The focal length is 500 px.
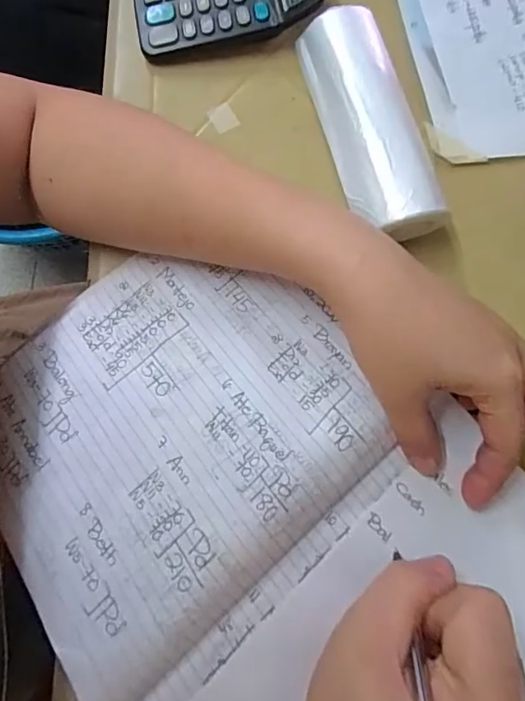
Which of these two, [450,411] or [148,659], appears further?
[450,411]

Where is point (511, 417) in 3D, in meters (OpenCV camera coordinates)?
(0.116, 0.025, 0.276)

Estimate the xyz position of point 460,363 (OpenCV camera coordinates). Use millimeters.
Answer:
(91, 0, 263)

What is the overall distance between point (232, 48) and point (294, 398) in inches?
10.17

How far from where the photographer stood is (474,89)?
0.36 m

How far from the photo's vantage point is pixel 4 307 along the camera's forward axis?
498 millimetres

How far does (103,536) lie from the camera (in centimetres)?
29.5

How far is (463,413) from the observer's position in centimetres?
32.1

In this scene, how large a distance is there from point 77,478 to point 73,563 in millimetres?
41

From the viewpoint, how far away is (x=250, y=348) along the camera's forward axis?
312 millimetres

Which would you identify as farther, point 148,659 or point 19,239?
point 19,239

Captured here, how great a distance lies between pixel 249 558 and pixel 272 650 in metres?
0.05

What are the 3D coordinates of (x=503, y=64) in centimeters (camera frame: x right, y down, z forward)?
(17.9, -21.7, 36.0)

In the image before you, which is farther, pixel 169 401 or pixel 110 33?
pixel 110 33

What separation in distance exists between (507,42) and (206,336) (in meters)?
0.32

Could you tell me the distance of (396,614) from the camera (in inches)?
10.27

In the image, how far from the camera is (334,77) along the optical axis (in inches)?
12.19

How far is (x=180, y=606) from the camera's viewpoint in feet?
0.94

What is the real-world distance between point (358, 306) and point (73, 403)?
0.578ft

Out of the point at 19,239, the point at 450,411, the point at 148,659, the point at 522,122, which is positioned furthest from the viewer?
the point at 19,239

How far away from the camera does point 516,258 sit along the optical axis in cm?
34.7

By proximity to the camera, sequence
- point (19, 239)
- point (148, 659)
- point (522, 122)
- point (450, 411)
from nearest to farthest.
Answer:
point (148, 659)
point (450, 411)
point (522, 122)
point (19, 239)

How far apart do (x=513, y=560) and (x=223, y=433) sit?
165mm
